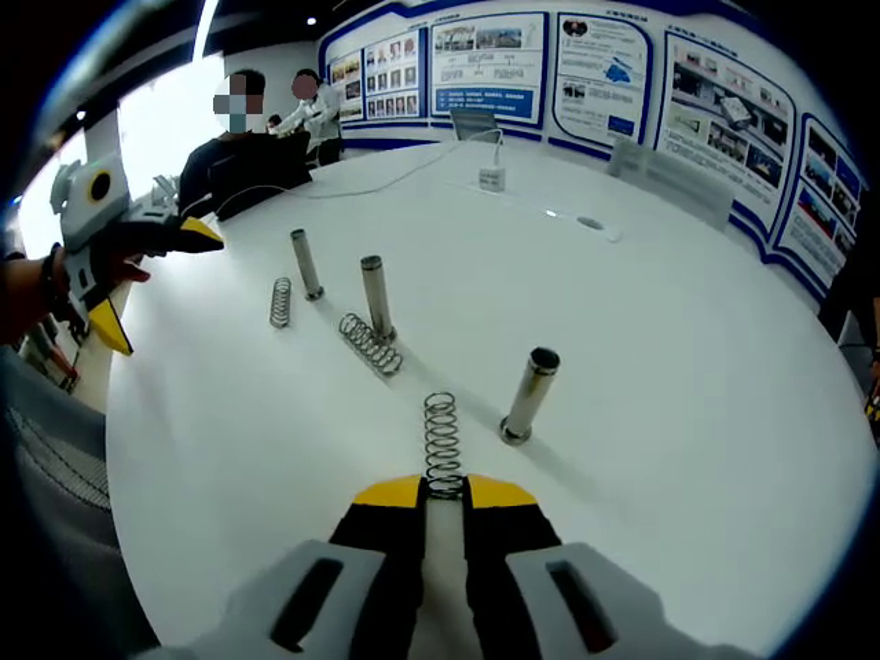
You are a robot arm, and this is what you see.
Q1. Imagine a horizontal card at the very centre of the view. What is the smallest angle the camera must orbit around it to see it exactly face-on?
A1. 46 degrees

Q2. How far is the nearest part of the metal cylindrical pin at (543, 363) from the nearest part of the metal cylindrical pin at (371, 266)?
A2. 8.6 cm

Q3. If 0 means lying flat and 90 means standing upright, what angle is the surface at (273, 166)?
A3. 79 degrees

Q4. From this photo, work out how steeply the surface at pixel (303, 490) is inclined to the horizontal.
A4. 0 degrees

